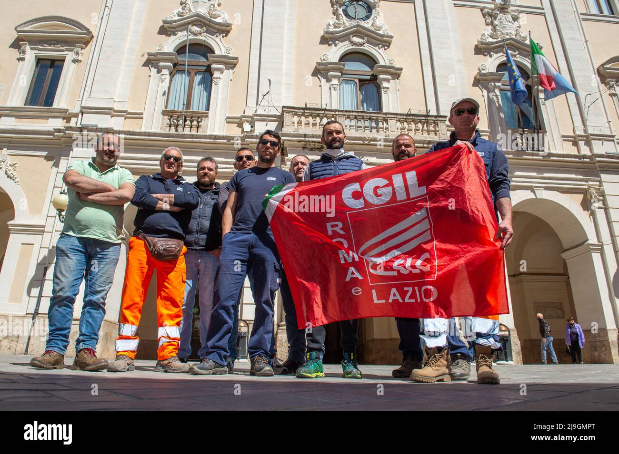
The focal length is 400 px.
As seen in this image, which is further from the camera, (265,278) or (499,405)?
(265,278)

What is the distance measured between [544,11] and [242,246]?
1537cm

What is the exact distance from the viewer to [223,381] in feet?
8.62

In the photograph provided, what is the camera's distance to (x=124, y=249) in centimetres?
973

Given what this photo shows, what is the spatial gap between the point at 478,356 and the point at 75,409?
2.62m

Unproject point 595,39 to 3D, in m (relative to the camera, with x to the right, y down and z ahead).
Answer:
(9.78, -6.41, 13.55)

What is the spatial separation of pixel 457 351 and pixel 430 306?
52 centimetres

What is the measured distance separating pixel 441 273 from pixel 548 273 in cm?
1361

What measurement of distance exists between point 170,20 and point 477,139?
1159 cm

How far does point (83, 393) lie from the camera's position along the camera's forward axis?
1798 mm

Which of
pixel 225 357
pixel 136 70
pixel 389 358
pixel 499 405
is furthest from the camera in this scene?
pixel 136 70

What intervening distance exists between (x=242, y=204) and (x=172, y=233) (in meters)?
0.87

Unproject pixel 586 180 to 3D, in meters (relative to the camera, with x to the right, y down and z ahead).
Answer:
(7.87, -1.32, 11.26)

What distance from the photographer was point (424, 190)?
3.47 metres

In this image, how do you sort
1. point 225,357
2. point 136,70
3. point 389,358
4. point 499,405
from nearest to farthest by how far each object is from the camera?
1. point 499,405
2. point 225,357
3. point 389,358
4. point 136,70

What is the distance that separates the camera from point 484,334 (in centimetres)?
304

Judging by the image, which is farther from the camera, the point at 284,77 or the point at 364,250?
the point at 284,77

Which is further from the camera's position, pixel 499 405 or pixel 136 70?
pixel 136 70

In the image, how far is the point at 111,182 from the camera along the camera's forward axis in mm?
3971

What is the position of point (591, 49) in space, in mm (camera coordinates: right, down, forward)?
(9480, -5984, 13336)

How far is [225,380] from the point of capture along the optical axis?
2713 millimetres

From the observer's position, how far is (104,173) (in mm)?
3984

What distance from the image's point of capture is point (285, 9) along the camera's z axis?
12.6m
